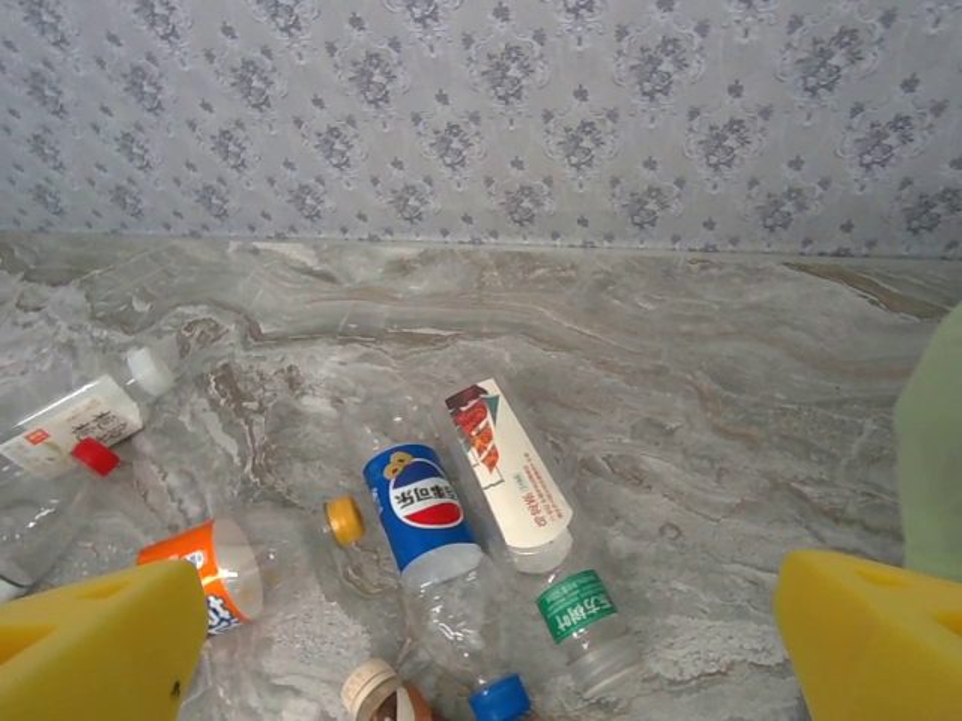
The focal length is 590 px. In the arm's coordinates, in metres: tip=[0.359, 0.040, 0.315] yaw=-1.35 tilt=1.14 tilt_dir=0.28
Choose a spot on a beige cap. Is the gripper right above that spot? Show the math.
Beige cap: at (376, 672)
Where the gripper would land: below the image
Error right in the image ~ -0.101 m
Error up in the image ~ 0.046 m
Image right, in the arm's axes = (cos(yaw), sin(yaw)) = (cos(-1.35), sin(-1.35)) = (0.219, -0.976)
Image up, in the arm's axes = (-sin(yaw), cos(yaw)) = (0.976, 0.219)
Move = error right * image right + error up * image up = -0.101 * (0.219, -0.976) + 0.046 * (0.976, 0.219) = (0.023, 0.109) m
New position = tip + move = (0.359, 0.040) + (0.023, 0.109) = (0.382, 0.149) m
Distance to move = sqrt(0.023**2 + 0.109**2) = 0.111 m
Lined up (within 0.02 m)? 0.111 >= 0.02, so no
